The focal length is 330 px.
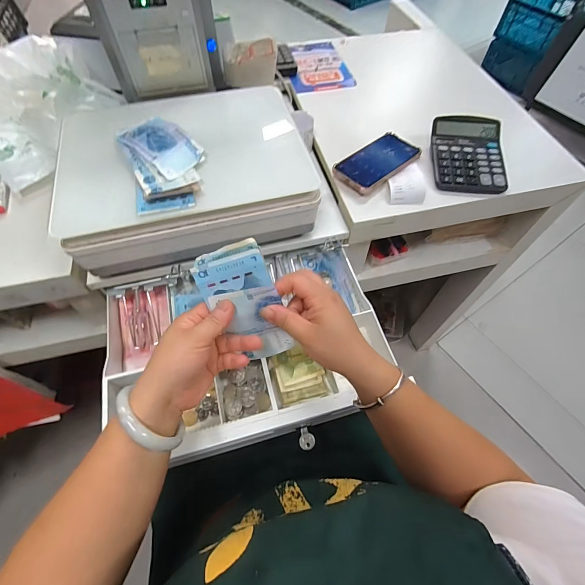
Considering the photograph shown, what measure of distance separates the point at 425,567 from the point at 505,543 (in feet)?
0.167

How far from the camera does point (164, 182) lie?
413 mm

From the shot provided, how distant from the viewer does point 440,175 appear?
538 millimetres

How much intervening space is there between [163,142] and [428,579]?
0.505 metres

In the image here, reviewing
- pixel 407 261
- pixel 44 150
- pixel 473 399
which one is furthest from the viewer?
pixel 473 399

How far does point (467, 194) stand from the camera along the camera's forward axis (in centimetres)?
52.8

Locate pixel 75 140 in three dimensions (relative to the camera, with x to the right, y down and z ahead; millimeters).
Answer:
(-304, -213, 460)

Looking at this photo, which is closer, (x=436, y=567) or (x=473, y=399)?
(x=436, y=567)

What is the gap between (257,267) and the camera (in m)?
0.315

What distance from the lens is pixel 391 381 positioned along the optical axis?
1.053 feet

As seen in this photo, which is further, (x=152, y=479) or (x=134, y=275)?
(x=134, y=275)

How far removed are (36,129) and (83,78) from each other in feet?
0.442

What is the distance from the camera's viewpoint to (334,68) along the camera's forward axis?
0.719m

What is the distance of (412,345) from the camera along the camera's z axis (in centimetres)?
115.9

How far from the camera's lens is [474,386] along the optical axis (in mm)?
1067

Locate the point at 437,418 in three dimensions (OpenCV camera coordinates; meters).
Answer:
(0.144, 0.125, 0.326)

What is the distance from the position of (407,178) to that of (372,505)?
0.459m

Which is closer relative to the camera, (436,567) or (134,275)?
(436,567)

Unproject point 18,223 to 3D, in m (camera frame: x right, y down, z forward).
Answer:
(-0.409, -0.104, 0.489)

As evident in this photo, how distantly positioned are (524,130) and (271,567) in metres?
0.805

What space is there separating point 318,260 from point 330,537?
0.419 metres

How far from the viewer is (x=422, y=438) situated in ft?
1.073

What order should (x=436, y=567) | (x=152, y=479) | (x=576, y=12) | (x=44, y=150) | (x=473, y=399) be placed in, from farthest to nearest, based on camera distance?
(x=576, y=12)
(x=473, y=399)
(x=44, y=150)
(x=152, y=479)
(x=436, y=567)
